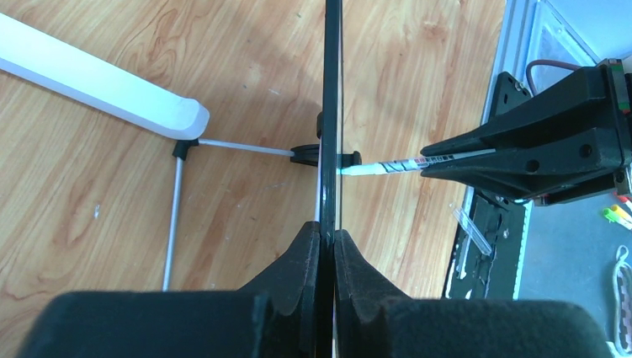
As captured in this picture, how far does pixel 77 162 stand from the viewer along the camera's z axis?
0.266 m

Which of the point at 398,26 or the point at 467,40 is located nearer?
the point at 398,26

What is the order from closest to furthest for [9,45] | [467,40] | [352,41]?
[9,45], [352,41], [467,40]

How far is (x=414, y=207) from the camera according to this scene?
16.22 inches

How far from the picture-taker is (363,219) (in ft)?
1.231

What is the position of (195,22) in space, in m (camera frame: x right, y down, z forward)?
(-0.105, -0.137, 0.324)

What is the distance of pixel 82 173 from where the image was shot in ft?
0.876

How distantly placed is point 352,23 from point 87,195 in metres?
0.311

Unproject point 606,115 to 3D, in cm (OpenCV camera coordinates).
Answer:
(16.3, -3.5, 19.7)

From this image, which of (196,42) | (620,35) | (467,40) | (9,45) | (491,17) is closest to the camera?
(9,45)

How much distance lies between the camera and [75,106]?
271 millimetres

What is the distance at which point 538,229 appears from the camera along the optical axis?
51.7cm

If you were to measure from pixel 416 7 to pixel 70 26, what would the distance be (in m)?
0.378

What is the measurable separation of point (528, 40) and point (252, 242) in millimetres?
560

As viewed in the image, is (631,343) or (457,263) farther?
(631,343)

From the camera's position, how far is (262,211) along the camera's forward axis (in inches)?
12.82

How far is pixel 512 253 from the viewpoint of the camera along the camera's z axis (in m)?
0.477

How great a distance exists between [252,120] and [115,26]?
0.128 meters

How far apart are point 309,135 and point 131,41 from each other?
169 millimetres

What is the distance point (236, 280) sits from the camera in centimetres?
30.5

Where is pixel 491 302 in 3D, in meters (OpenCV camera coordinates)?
(0.016, 0.011, 0.032)

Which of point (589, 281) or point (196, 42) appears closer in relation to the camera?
point (196, 42)

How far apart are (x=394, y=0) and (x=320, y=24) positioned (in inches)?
4.80
